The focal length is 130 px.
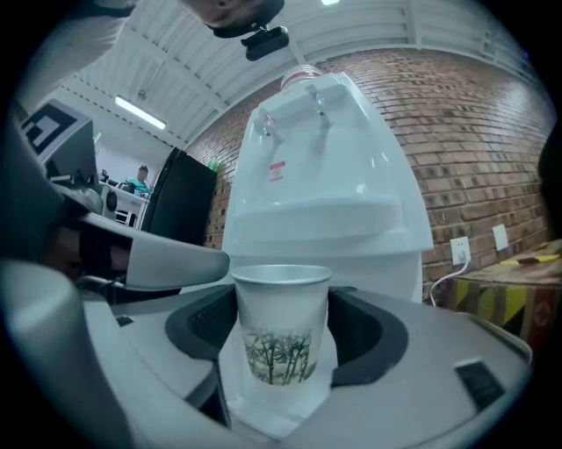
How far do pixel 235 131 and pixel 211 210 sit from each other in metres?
0.850

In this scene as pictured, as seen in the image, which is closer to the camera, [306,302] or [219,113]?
[306,302]

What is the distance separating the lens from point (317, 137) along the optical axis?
0.219m

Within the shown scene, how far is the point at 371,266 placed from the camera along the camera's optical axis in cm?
13.6

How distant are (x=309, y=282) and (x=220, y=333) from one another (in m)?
0.062

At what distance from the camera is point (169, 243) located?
0.065m

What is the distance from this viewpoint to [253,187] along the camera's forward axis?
0.257m

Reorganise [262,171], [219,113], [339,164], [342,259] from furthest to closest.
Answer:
1. [219,113]
2. [262,171]
3. [339,164]
4. [342,259]

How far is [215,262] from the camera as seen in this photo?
9.5 centimetres

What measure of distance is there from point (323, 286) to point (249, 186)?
233mm

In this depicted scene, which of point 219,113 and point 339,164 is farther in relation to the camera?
point 219,113

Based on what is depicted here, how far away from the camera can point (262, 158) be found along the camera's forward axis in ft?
0.900

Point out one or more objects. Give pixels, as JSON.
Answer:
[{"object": "white water dispenser", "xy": [325, 174]}]

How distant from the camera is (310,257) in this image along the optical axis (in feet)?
0.561

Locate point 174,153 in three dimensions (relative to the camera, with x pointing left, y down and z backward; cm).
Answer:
(70.4, -45.4, -67.9)

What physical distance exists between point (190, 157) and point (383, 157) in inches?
42.19

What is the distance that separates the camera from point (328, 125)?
0.211m

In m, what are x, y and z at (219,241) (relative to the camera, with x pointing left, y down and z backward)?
(0.386, 0.127, -0.781)
